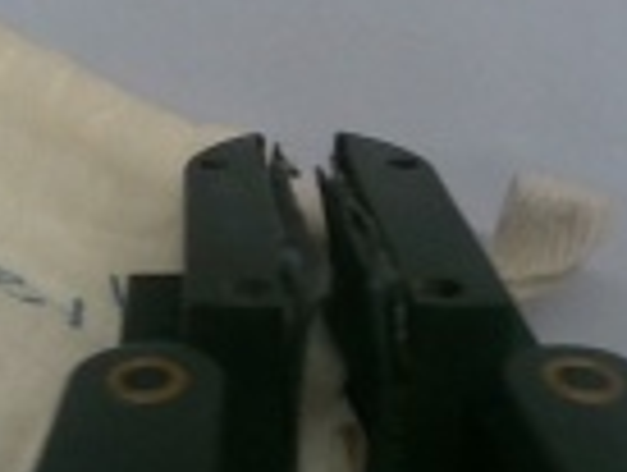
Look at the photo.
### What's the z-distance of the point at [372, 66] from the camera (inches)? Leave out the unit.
5.1

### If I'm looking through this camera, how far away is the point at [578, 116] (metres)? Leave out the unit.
0.129

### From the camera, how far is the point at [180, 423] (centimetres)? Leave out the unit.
6.7

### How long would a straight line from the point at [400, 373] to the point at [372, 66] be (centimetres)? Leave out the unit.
6.1

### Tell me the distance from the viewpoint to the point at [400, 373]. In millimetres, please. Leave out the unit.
77

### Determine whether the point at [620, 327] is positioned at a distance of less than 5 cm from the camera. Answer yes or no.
No

